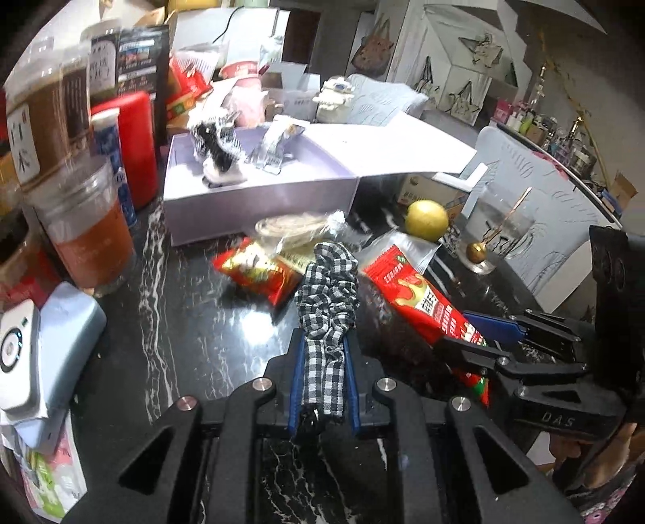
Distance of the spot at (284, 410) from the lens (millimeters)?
71 millimeters
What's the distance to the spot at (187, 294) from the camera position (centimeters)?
19.6 centimeters
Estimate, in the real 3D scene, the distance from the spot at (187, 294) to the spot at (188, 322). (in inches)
1.1 inches
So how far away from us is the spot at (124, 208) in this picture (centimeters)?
21.2 centimeters
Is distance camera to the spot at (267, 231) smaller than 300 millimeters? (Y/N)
Y
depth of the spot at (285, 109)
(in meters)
0.561 meters
